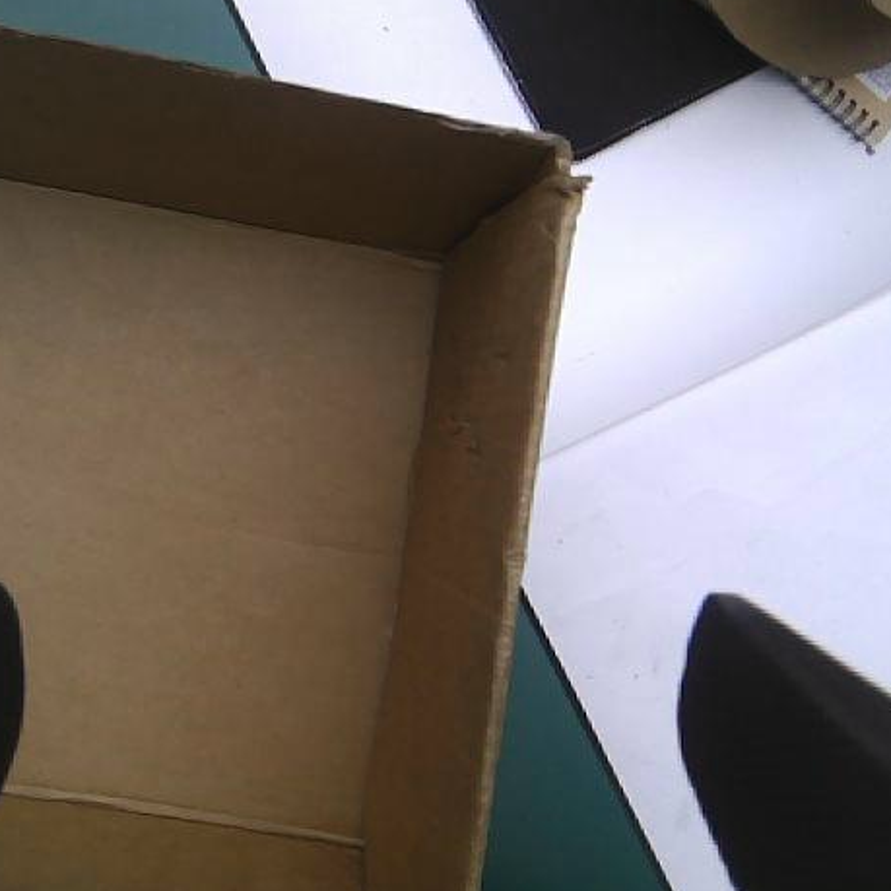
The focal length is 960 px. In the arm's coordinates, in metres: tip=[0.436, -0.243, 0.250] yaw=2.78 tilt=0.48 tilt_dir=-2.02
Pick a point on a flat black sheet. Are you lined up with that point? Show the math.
Flat black sheet: pixel (600, 41)
Going straight down, the gripper lands at: (319, 570)
Error right in the picture ≈ 0.130 m
Error up in the picture ≈ 0.242 m
Picture right, in the arm's axes = (cos(yaw), sin(yaw)) = (cos(2.78), sin(2.78)) = (-0.935, 0.354)
Picture up, in the arm's axes = (-sin(yaw), cos(yaw)) = (-0.354, -0.935)
Move = error right × picture right + error up × picture up = 0.130 × (-0.935, 0.354) + 0.242 × (-0.354, -0.935) = (-0.207, -0.180) m
New position = tip + move = (0.436, -0.243) + (-0.207, -0.180) = (0.229, -0.423) m
Distance to move = √((-0.207)² + (-0.180)²) = 0.274 m
Lined up (within 0.02 m)? 0.274 ≥ 0.02, so no
